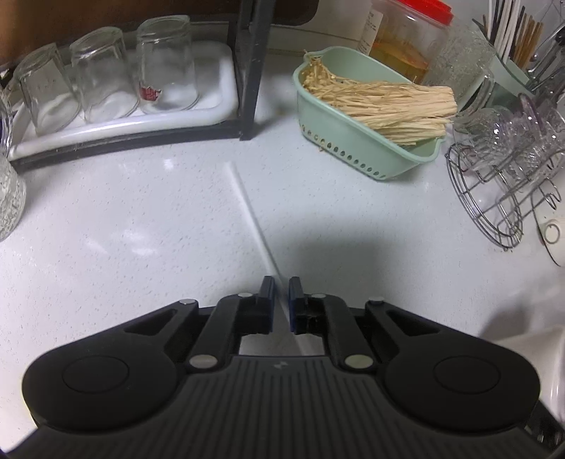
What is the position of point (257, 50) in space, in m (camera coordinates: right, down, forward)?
(-0.016, -0.113, 0.148)

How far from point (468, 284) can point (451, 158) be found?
0.547 ft

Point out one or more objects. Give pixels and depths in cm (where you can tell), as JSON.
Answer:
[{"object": "bare counter", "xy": [124, 230], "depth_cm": 16.9}, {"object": "white chopstick", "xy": [253, 219], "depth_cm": 19.4}, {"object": "glass tray", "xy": [219, 109]}]

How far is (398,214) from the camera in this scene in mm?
226

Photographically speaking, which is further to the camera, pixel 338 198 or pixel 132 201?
pixel 338 198

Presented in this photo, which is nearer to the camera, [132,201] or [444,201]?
[132,201]

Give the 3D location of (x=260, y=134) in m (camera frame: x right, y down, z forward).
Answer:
(-0.019, -0.080, 0.233)

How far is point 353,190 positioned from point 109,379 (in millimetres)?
218

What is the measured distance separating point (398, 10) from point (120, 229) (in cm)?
32.8

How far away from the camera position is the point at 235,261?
178mm

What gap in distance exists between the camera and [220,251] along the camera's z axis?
17.9cm

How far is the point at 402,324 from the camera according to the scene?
81 mm

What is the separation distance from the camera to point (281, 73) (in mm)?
286

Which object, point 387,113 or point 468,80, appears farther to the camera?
point 468,80

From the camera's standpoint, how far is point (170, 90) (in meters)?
0.205

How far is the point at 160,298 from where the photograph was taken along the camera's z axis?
0.155 meters

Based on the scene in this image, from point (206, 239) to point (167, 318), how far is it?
0.332 ft

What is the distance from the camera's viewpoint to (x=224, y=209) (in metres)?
0.193
